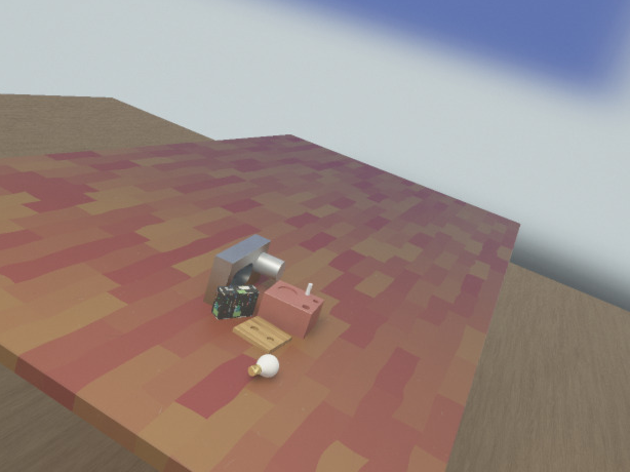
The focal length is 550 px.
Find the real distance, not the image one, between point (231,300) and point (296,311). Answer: 108 millimeters
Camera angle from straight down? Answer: 71°
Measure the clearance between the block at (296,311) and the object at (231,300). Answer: 7 millimeters
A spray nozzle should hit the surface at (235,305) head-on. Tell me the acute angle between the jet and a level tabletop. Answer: 0°
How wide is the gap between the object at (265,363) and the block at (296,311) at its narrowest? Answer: 119 millimeters
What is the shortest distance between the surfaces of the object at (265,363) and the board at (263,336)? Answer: 38 millimeters
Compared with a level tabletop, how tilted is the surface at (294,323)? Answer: 90°
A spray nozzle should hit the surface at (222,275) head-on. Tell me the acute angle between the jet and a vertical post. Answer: 90°
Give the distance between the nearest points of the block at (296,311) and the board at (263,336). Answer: 5 millimeters
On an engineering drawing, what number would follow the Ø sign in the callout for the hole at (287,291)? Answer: 34 millimeters
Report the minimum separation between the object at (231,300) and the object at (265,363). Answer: 128 millimeters
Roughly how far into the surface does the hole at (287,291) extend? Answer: 3 millimeters
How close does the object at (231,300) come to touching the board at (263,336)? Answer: 10 millimeters
